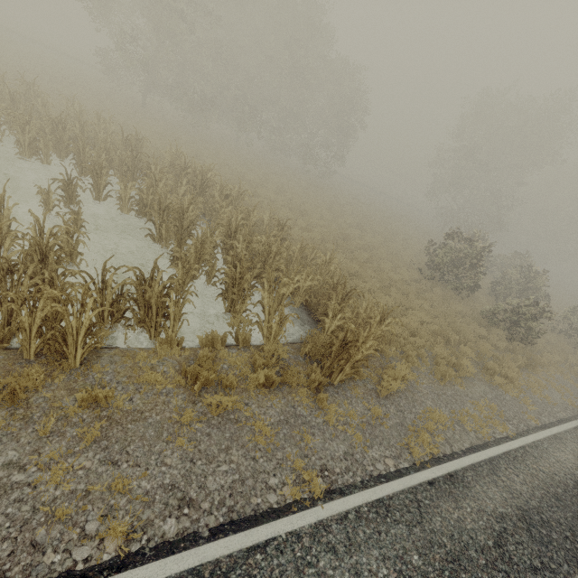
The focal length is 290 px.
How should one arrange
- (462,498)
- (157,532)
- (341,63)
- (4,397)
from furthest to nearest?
(341,63), (462,498), (4,397), (157,532)

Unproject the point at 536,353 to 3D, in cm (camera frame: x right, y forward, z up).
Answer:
(1299, 1515, -338)

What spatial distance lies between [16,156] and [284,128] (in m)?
25.5

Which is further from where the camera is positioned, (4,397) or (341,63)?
(341,63)

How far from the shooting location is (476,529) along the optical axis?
504 centimetres

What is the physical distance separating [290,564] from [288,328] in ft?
18.2

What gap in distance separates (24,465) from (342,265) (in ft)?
40.9

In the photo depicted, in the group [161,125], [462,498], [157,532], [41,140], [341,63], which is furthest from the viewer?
[341,63]

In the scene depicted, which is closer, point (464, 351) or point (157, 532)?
point (157, 532)

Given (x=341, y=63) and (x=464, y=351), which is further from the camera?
(x=341, y=63)

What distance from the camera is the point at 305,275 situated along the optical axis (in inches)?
359

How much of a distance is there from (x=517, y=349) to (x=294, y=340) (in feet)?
39.6

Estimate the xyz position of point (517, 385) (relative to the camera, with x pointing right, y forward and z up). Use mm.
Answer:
(8408, 10656, -3547)

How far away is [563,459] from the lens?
25.7 ft

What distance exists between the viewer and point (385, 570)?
3.97 metres

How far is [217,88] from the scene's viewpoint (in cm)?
2717

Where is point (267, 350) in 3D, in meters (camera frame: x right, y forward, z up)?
(-0.47, 6.40, -1.37)

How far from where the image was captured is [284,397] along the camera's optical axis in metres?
6.02

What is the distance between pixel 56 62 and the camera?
1147 inches

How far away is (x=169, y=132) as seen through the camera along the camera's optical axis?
2247 centimetres

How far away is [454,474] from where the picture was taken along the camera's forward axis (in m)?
5.93
